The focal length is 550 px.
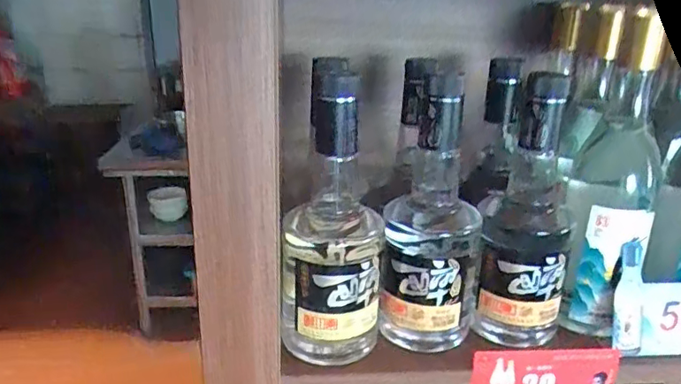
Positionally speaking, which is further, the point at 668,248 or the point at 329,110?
the point at 668,248

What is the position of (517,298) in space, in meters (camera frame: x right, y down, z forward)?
(0.147, 0.088, 0.454)

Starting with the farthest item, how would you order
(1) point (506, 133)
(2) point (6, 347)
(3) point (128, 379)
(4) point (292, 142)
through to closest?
(2) point (6, 347) → (3) point (128, 379) → (4) point (292, 142) → (1) point (506, 133)

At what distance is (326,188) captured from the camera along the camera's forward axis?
1.431 ft

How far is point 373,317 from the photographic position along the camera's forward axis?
0.44 meters

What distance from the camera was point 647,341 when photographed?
465mm

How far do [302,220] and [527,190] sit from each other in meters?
0.19

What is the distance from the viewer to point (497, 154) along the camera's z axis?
54.0 centimetres

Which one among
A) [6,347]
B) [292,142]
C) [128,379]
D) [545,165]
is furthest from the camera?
[6,347]

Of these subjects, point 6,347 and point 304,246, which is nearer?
point 304,246

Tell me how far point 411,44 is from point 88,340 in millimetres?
2153

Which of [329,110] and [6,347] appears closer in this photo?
[329,110]

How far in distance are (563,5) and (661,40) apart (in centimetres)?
14.7

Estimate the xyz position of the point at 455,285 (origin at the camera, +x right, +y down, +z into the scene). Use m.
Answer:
(0.093, 0.075, 0.442)

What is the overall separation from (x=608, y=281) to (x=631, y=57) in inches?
7.27

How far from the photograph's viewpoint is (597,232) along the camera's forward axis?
0.46 meters

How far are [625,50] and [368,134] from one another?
0.28m

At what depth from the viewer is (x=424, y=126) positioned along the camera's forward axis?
1.408 feet

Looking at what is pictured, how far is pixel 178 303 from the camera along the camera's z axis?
2.41 metres

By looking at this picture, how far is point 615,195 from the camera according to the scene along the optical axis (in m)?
0.48

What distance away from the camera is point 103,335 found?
2262 mm

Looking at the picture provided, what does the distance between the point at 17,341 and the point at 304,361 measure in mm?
2280

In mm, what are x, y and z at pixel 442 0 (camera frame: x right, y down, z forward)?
(95, -177, 509)
